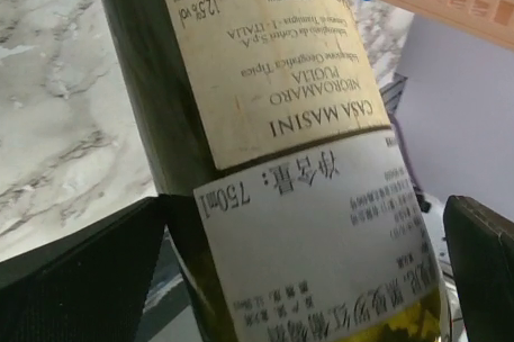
In the left-right direction, the wine bottle @ x=310, y=268 is displaced from the claw by 3 millimeters right.
